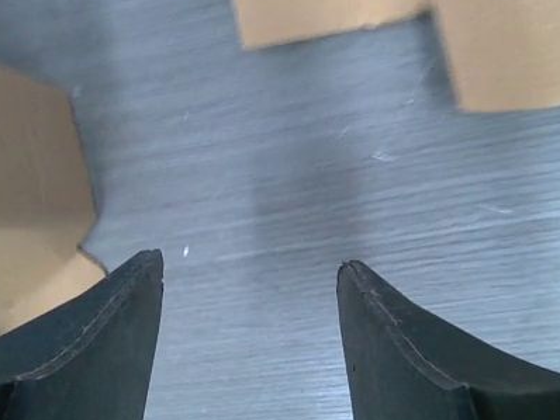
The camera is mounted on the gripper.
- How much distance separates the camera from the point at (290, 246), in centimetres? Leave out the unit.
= 23.6
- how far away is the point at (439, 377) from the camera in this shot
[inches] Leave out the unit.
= 2.8
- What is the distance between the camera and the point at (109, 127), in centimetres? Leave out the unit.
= 25.0
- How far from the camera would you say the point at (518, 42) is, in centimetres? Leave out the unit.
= 20.3
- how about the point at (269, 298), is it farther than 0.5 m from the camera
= nope
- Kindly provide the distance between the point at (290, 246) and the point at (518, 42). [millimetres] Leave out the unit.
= 118
